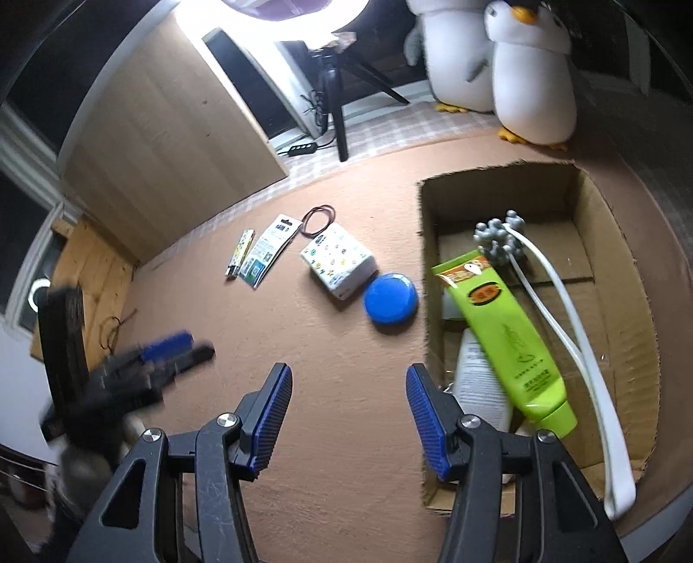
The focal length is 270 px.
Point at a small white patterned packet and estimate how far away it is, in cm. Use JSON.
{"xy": [338, 262], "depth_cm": 26.3}
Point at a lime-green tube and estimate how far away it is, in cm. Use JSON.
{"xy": [502, 341], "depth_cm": 15.5}
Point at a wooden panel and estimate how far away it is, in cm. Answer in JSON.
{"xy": [164, 143], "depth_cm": 35.4}
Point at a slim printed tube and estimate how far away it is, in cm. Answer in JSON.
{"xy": [241, 253], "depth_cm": 38.0}
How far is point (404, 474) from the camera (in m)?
0.18
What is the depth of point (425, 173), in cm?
30.3
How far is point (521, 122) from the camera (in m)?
0.22
